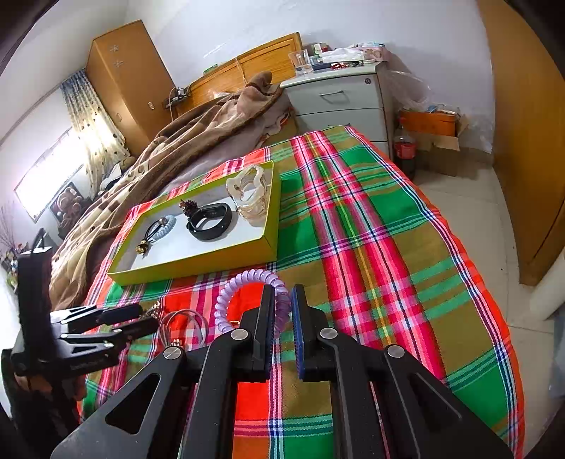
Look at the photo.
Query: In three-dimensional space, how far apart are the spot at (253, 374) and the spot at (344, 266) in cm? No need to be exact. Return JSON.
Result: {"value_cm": 13}
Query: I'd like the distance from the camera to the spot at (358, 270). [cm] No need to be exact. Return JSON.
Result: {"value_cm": 17}
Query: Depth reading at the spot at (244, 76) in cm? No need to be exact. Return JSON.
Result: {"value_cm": 117}
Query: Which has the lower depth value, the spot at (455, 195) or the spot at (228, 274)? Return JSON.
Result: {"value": "spot at (228, 274)"}
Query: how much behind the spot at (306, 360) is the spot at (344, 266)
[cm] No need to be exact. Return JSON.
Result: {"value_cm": 11}
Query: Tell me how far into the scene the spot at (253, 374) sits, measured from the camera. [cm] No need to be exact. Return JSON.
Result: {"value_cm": 6}
